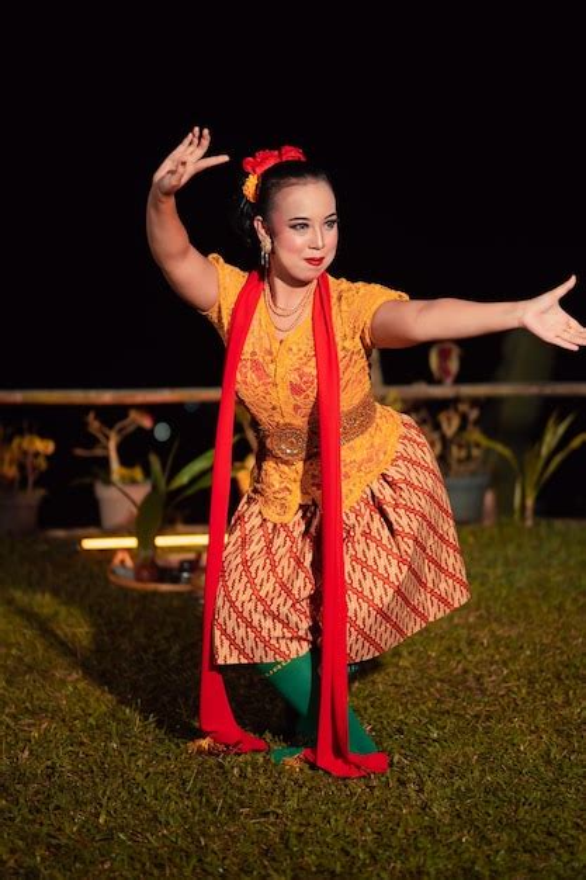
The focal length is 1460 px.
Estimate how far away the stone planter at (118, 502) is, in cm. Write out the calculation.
Opposite edges: (94, 489), (150, 489)
Physical span ≈ 28.1 cm
Apparent span = 150 − 94 = 56 px
Depth = focal length × physical span / apparent span = 1460 × 28.1 / 56 = 732.6 cm
